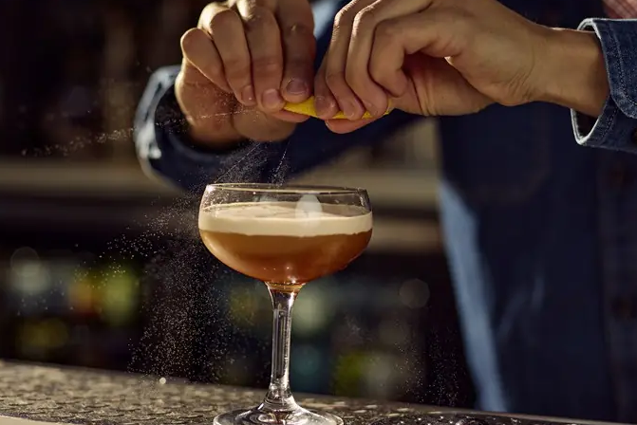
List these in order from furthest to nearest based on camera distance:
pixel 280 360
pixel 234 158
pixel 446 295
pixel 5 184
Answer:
pixel 5 184, pixel 446 295, pixel 234 158, pixel 280 360

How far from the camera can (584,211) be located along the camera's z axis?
1.42 m

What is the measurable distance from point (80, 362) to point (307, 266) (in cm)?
216

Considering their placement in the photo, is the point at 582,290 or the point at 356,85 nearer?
the point at 356,85

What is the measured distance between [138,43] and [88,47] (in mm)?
246

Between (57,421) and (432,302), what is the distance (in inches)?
69.4

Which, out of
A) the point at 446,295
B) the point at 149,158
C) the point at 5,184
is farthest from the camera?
the point at 5,184

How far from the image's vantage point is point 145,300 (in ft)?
4.06

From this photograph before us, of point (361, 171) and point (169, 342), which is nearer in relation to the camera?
point (169, 342)

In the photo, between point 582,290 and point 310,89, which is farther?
point 582,290

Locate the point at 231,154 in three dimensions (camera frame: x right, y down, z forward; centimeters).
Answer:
(-9, -6, 103)

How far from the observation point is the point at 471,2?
87cm

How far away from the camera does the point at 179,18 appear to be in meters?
3.11

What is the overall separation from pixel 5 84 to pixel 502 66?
2816 mm

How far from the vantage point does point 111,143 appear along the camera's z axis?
2974 mm

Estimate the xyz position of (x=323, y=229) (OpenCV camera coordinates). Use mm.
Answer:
(4, 13, 824)

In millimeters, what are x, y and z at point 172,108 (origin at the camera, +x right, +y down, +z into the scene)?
(-158, -112, 1111)

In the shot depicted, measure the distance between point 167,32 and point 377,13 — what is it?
7.74 feet

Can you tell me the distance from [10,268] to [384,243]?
4.00 ft

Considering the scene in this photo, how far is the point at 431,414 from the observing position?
0.86 meters

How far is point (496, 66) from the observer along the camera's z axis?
2.91 ft

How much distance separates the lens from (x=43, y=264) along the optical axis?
3.04 m

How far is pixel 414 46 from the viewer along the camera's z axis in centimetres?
86
